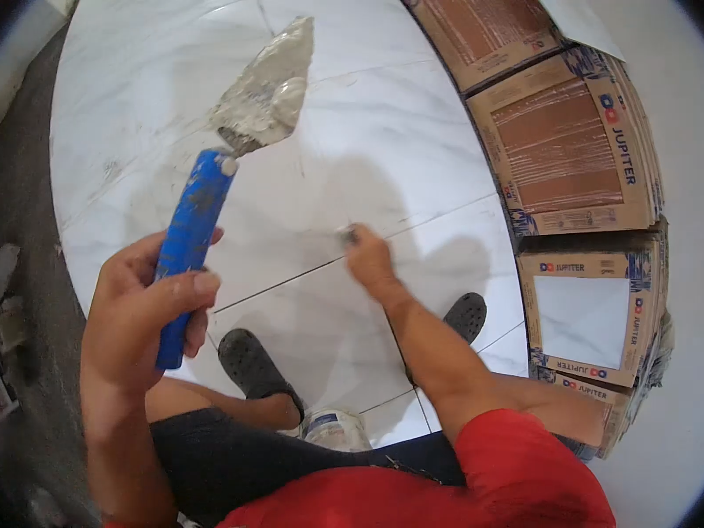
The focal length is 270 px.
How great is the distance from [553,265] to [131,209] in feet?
3.461

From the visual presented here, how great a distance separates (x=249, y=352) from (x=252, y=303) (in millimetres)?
109

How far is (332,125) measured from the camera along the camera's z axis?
0.539 m

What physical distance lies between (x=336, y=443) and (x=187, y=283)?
1.686ft

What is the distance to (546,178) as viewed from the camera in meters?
0.506

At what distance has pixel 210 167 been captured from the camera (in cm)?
14.8

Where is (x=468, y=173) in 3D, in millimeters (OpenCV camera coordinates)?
(285, -221, 596)

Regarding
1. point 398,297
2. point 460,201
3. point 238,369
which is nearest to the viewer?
point 398,297

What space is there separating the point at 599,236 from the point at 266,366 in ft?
2.790

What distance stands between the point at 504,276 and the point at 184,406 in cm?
75.5

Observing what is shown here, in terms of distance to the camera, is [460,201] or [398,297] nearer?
[398,297]

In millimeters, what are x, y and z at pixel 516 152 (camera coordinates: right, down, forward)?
(409, -277, 545)

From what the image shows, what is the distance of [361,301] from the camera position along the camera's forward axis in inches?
24.36

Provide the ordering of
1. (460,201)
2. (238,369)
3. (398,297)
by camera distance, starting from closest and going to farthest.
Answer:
(398,297) → (238,369) → (460,201)

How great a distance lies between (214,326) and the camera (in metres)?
0.553

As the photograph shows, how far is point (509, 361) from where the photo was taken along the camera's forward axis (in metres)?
0.716

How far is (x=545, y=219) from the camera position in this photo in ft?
1.830

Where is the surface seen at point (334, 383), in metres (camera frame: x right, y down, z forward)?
(-0.044, 0.293, 0.622)

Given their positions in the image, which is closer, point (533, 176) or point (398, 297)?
point (398, 297)

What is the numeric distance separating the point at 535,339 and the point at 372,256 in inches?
26.21

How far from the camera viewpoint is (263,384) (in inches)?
21.56

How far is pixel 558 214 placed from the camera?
0.516 meters
